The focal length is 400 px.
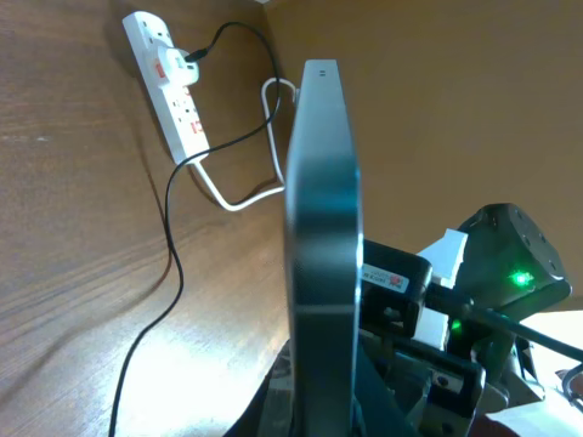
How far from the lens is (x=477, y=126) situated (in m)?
0.798

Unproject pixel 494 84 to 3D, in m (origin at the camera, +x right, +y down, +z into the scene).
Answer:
(0.415, -0.274, 0.768)

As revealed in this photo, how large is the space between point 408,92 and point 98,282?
70.4 cm

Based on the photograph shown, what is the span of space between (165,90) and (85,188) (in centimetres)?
18.3

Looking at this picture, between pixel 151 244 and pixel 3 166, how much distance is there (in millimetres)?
174

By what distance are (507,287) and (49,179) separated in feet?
1.396

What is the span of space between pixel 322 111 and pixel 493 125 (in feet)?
2.754

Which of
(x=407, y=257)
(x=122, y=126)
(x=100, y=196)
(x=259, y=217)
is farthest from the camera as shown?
(x=259, y=217)

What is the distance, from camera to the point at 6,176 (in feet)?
1.257

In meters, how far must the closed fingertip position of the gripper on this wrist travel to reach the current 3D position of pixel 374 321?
0.112

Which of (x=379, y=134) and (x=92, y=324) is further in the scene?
(x=379, y=134)

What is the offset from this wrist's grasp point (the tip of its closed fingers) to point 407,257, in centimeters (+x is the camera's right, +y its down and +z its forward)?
(4.6, -1.6, 8.3)

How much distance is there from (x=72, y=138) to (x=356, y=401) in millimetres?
469

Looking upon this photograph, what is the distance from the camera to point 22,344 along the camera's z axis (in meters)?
0.364

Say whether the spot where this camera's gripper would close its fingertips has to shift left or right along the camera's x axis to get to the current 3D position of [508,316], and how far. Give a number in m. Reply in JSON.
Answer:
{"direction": "right", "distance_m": 0.128}

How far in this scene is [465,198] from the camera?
2.768 ft

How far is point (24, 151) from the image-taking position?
0.401 metres

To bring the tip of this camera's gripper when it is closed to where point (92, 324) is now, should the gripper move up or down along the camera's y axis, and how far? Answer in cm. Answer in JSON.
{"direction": "down", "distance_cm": 7.5}

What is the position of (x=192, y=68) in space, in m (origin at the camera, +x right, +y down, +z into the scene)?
(-0.135, -0.206, 0.555)

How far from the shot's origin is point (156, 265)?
1.667ft

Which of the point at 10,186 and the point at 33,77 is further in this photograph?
the point at 33,77

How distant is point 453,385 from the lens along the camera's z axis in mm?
192

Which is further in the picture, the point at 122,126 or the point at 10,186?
the point at 122,126

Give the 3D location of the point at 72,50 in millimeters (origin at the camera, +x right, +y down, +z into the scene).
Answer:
(-249, -192, 470)

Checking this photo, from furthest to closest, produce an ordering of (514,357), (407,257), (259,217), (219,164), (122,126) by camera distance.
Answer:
1. (259,217)
2. (219,164)
3. (122,126)
4. (514,357)
5. (407,257)

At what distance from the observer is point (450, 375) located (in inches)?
7.58

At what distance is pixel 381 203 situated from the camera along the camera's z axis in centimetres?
93.4
